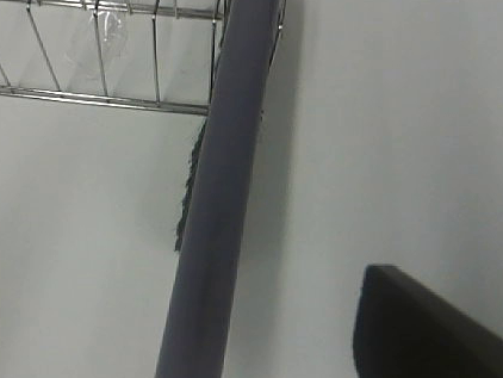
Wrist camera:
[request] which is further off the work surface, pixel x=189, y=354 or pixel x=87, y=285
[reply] Pixel x=189, y=354 is higher.
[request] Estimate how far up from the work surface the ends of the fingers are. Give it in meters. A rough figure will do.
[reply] The drop is 0.28 meters.
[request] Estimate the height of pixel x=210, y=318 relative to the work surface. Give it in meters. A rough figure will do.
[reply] It's 0.12 meters up.
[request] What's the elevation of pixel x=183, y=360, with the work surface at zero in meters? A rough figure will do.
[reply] It's 0.12 meters up.
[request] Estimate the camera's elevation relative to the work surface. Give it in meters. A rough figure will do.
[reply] The camera is at 0.40 meters.
